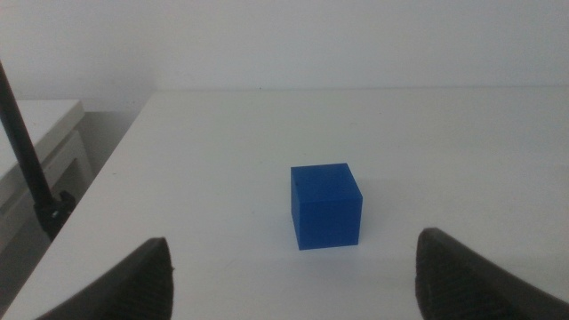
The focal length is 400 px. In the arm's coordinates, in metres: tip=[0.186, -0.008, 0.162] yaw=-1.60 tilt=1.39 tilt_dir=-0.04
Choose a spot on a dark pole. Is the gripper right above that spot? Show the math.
Dark pole: pixel (27, 151)
Spot straight below the gripper: below the image
Error right in the image ~ -0.280 m
Error up in the image ~ 0.295 m
Image right, in the arm's axes = (cos(yaw), sin(yaw)) = (cos(-1.60), sin(-1.60)) = (-0.029, -1.000)
Image up, in the arm's axes = (-sin(yaw), cos(yaw)) = (1.000, -0.029)
Move = error right * image right + error up * image up = -0.280 * (-0.029, -1.000) + 0.295 * (1.000, -0.029) = (0.303, 0.271) m
Target = tip + move = (0.186, -0.008) + (0.303, 0.271) = (0.489, 0.263) m
Length of the move = sqrt(0.303**2 + 0.271**2) = 0.407 m
Lined up (within 0.02 m)? 0.407 >= 0.02, so no
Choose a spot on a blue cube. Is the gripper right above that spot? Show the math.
Blue cube: pixel (325, 205)
Spot straight below the gripper: below the image
Error right in the image ~ 0.029 m
Error up in the image ~ 0.159 m
Image right, in the arm's axes = (cos(yaw), sin(yaw)) = (cos(-1.60), sin(-1.60)) = (-0.029, -1.000)
Image up, in the arm's axes = (-sin(yaw), cos(yaw)) = (1.000, -0.029)
Move = error right * image right + error up * image up = 0.029 * (-0.029, -1.000) + 0.159 * (1.000, -0.029) = (0.158, -0.034) m
Target = tip + move = (0.186, -0.008) + (0.158, -0.034) = (0.344, -0.042) m
Length of the move = sqrt(0.158**2 + (-0.034)**2) = 0.162 m
Lined up (within 0.02 m)? 0.162 >= 0.02, so no
